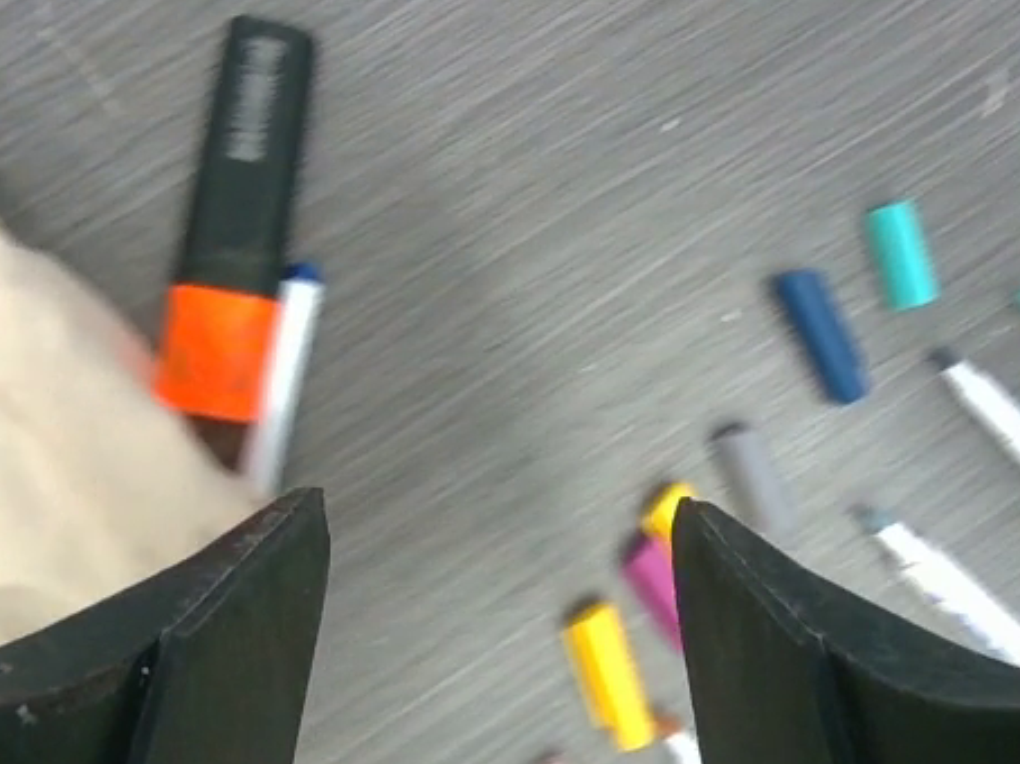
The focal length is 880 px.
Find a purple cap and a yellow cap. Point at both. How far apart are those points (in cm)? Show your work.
Purple cap: at (648, 565), depth ≈ 24.7 cm
Yellow cap: at (596, 643), depth ≈ 24.5 cm
Offset across the image ≈ 2.6 cm
Depth offset = 24.7 − 24.5 = 0.2 cm
Straight-line distance = √(offset across the image² + depth offset²) = √(2.6² + 0.2²) = 2.6 cm
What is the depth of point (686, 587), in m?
0.137
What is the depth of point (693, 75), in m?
0.254
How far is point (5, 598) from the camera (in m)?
0.191
